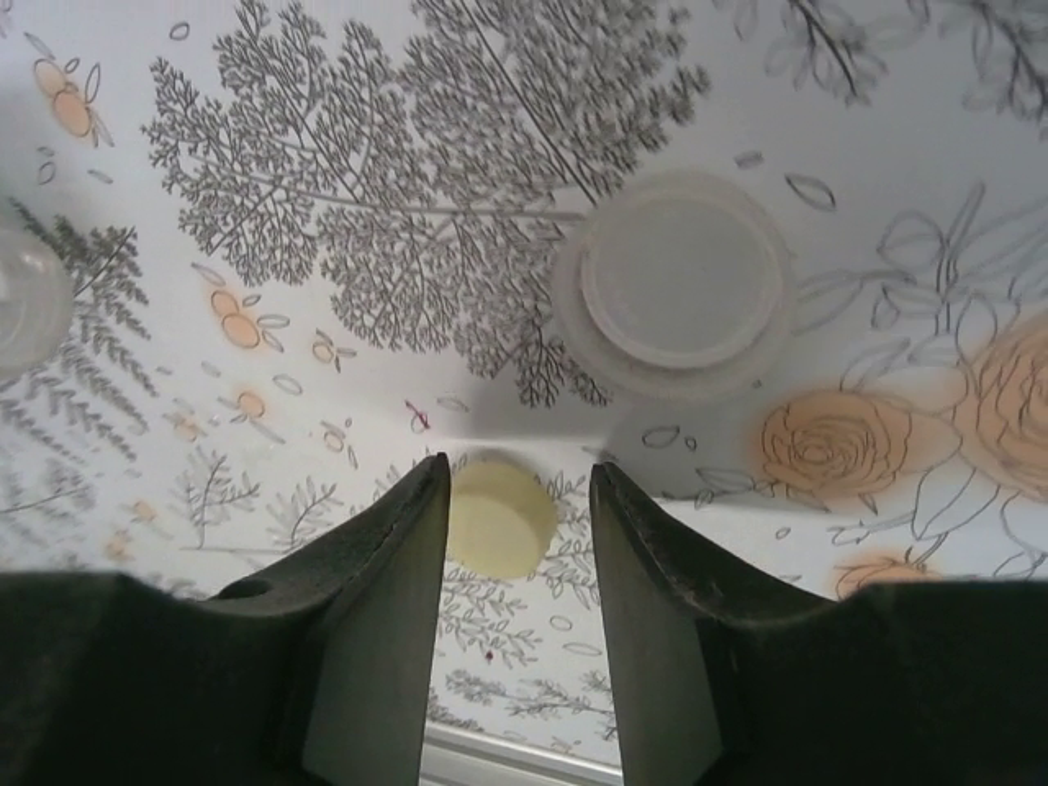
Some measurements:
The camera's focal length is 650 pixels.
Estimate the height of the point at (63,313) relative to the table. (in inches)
0.8 inches
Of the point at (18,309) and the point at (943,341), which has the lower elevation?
the point at (943,341)
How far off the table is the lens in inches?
4.5 inches
